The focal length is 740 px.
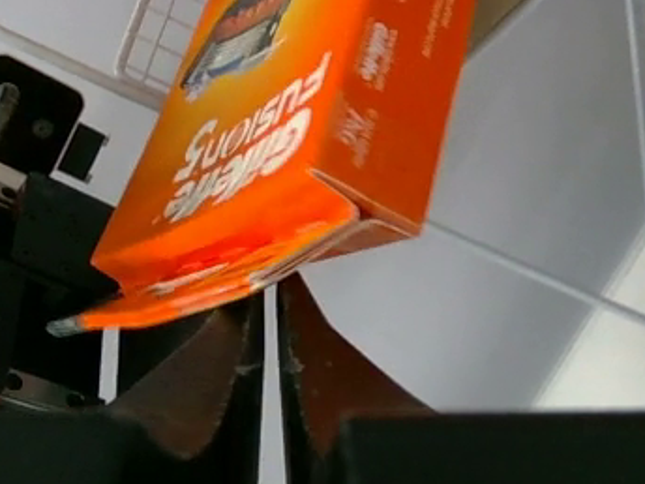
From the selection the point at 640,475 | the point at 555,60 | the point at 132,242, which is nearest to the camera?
the point at 640,475

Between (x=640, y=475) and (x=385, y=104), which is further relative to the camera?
(x=385, y=104)

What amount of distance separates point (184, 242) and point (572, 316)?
378 mm

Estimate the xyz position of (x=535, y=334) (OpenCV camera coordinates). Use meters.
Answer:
(0.136, 0.059, 0.486)

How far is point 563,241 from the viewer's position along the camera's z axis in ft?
1.556

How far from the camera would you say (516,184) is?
464mm

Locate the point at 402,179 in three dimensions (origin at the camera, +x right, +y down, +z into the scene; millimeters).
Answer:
(13, -10, 121)

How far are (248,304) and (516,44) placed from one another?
353mm

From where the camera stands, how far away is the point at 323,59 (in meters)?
0.125

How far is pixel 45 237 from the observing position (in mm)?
240

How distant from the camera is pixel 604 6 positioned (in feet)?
1.392

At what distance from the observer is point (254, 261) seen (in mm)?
133

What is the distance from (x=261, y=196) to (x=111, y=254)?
0.069m

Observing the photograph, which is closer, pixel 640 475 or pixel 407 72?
pixel 640 475

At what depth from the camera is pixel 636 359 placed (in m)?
0.419

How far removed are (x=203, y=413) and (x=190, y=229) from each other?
0.223 ft

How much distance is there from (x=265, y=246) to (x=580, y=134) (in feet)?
1.216

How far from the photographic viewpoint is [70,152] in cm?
29.9

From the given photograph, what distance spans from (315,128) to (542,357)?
408 mm

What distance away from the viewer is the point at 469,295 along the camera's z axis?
1.586 ft

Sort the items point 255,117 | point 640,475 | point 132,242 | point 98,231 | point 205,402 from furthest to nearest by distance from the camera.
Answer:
point 98,231 → point 132,242 → point 255,117 → point 205,402 → point 640,475

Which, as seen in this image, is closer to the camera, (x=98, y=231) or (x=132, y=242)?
(x=132, y=242)

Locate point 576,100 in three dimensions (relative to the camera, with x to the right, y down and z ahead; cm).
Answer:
(15.3, -8.6, 44.8)
